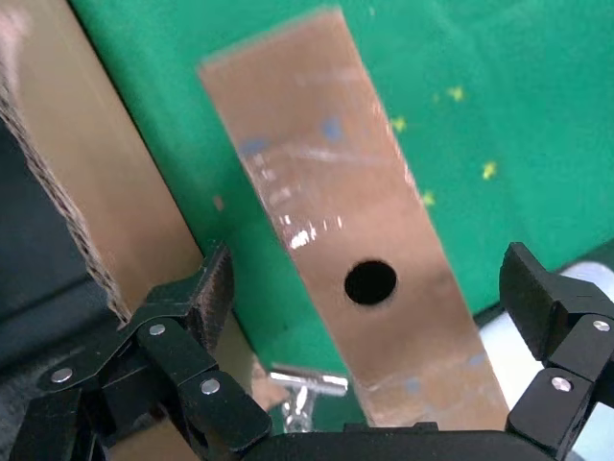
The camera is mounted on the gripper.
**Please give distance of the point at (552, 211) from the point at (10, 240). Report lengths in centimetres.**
52.6 centimetres

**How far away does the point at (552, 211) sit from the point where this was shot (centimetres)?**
40.2 centimetres

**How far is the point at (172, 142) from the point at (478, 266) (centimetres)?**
30.9 centimetres

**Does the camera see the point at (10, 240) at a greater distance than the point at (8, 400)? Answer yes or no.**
yes

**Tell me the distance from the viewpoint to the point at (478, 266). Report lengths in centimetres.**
40.3 centimetres

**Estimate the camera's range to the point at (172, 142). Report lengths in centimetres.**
37.4 centimetres

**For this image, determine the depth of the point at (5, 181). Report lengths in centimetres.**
40.0 centimetres

